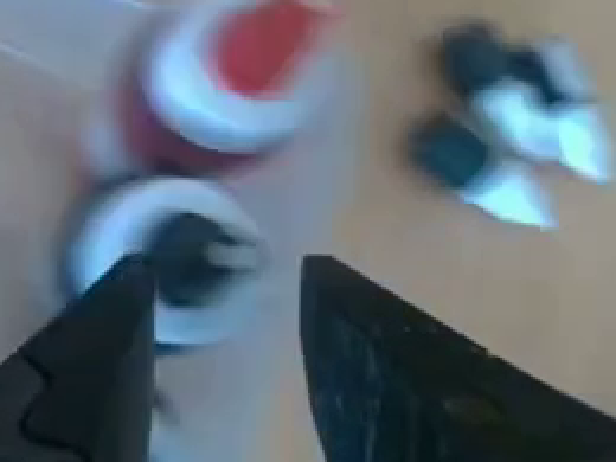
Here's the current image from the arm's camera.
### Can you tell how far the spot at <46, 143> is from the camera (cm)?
Estimated at 20.8cm.

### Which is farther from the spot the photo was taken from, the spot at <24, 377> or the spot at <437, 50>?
It's the spot at <437, 50>.

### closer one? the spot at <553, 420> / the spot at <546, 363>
It looks like the spot at <553, 420> is nearer.

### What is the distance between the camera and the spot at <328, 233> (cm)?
The camera is 24.1cm from the spot at <328, 233>.

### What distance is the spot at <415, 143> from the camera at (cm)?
Depth: 25.0cm.

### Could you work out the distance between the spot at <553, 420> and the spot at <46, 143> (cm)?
That's roughly 17.2cm.

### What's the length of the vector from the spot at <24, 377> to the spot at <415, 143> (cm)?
About 19.5cm, straight-line.

